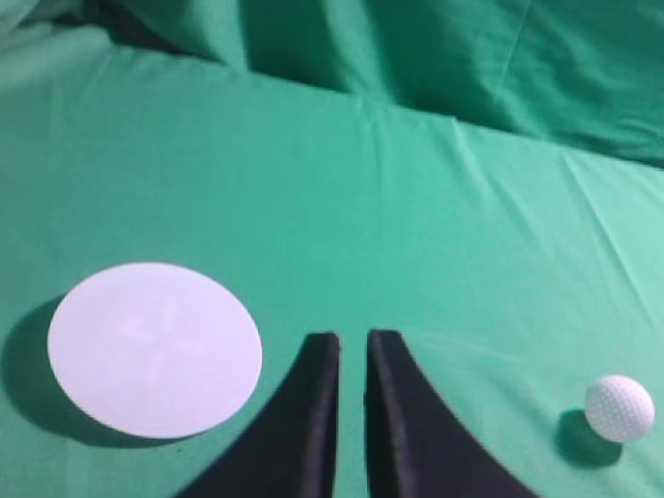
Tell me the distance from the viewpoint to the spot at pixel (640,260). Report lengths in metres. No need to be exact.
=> 0.59 metres
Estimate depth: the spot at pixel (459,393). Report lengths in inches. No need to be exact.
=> 16 inches
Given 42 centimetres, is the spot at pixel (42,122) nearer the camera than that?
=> No
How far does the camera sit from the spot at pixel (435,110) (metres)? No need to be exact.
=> 0.77 metres
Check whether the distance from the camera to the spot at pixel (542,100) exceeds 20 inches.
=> Yes
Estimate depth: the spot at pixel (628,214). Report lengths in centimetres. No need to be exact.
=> 66 centimetres
